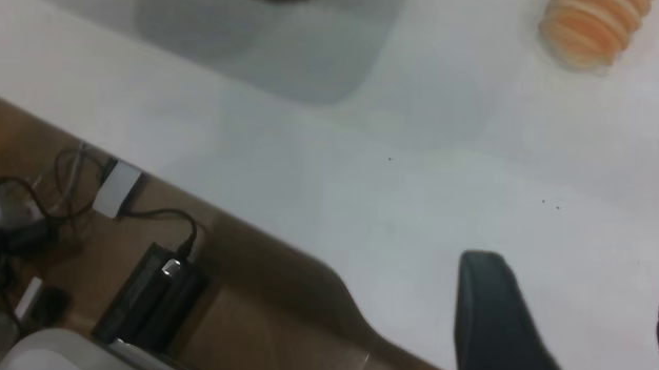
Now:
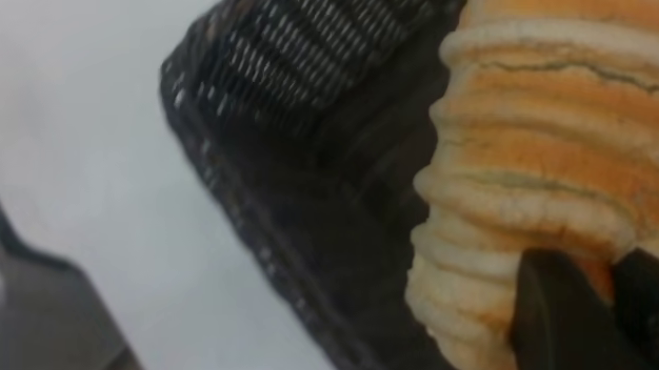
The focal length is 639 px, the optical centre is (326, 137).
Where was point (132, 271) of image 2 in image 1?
[25, 78]
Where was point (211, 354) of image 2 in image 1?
[102, 99]
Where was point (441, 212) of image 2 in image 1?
moved
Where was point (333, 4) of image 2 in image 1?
out of view
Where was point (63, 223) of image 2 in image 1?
out of view
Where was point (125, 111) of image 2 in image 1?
out of view
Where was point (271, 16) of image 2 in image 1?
out of view
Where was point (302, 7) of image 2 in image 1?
out of view
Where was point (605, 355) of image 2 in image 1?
on the gripper
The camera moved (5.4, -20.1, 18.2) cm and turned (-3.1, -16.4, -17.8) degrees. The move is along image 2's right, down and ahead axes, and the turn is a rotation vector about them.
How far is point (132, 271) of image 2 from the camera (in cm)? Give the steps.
Same point in image 1: (25, 78)
Lens distortion: small
With the camera's turn undone = (25, 78) rotated by (3.1, 16.4, 17.8) degrees = (257, -7)
Shift in y = -7 - 271 = -278 px
Pixels from centre = -7 - 137 = -144 px
Depth = (focal length × move down - pixels from centre × move ahead) / shift = (639 × (-20.1) - (-144) × 18.2) / (-278) = (-12843.9 - (-2620.8)) / (-278) = -10223.1 / (-278) = 36.8 cm
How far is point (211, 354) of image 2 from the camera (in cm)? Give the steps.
Same point in image 1: (102, 99)
Lens distortion: small
With the camera's turn undone = (102, 99) rotated by (3.1, 16.4, 17.8) degrees = (316, 31)
Shift in y = 31 - 354 = -323 px
Pixels from centre = 31 - 137 = -106 px
Depth = (focal length × move down - pixels from centre × move ahead) / shift = (639 × (-20.1) - (-106) × 18.2) / (-323) = (-12843.9 - (-1929.2)) / (-323) = -10914.7 / (-323) = 33.8 cm
